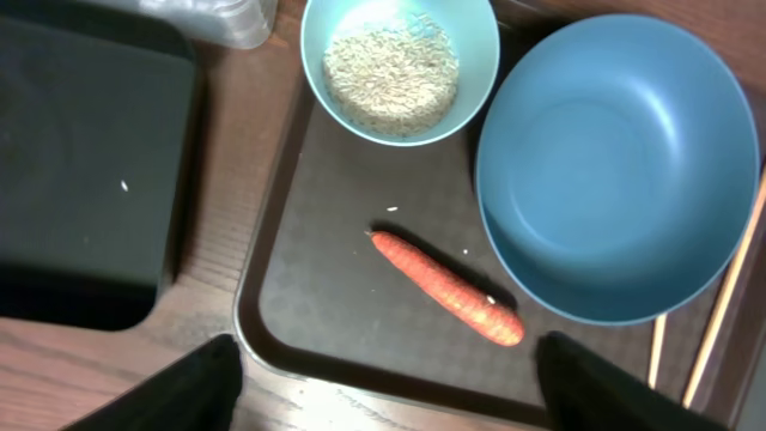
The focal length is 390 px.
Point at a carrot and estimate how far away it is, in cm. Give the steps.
Position in the image: (493, 321)
Opposite edges: (372, 240), (521, 339)
Span in the image = sqrt((521 - 372)^2 + (339 - 240)^2) = 179 px
Physical span ≈ 12.5 cm
Depth = focal length * physical span / span in the image = 390 * 12.5 / 179 = 27.2 cm
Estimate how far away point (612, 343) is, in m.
0.311
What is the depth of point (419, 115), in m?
0.261
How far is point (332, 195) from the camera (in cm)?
27.7
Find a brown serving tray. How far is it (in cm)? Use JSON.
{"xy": [339, 323], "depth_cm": 28.4}
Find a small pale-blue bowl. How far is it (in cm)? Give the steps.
Position in the image: (469, 25)
Opposite edges: (305, 73), (496, 73)
Span in the image = 496 - 305 = 191 px
Physical span ≈ 11.5 cm
Depth = focal length * physical span / span in the image = 390 * 11.5 / 191 = 23.5 cm
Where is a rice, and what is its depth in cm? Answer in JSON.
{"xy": [389, 64], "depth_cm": 26.1}
